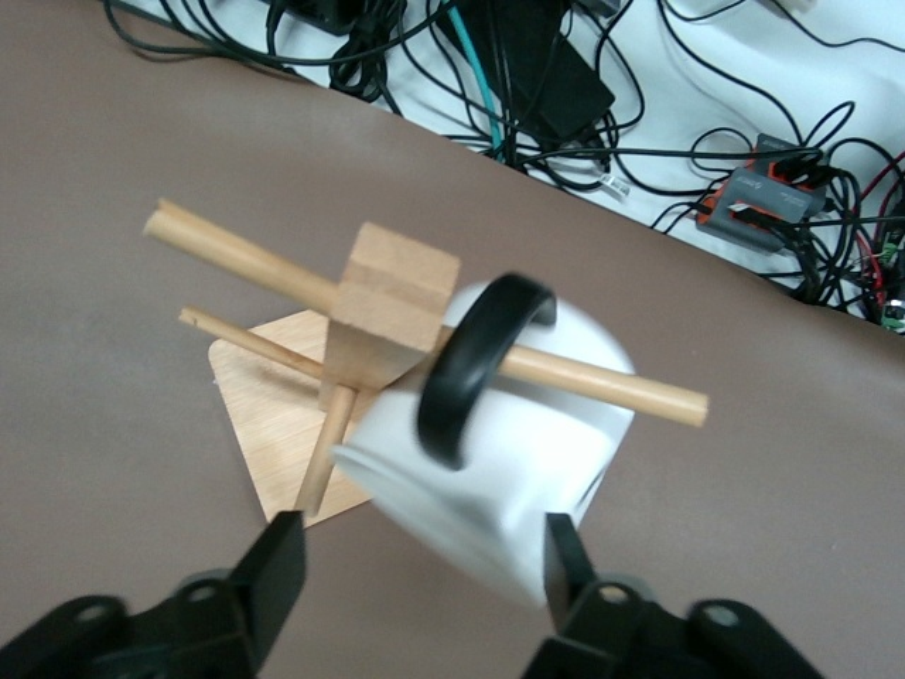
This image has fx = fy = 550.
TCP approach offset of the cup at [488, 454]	1.0cm.
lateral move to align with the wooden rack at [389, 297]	Left by 0.5cm.
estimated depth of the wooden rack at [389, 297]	12.6cm.
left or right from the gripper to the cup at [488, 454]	Right.
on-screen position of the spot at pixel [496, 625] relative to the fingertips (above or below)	Below.
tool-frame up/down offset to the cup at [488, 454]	Up by 2.7cm.
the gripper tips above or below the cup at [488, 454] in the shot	Below.
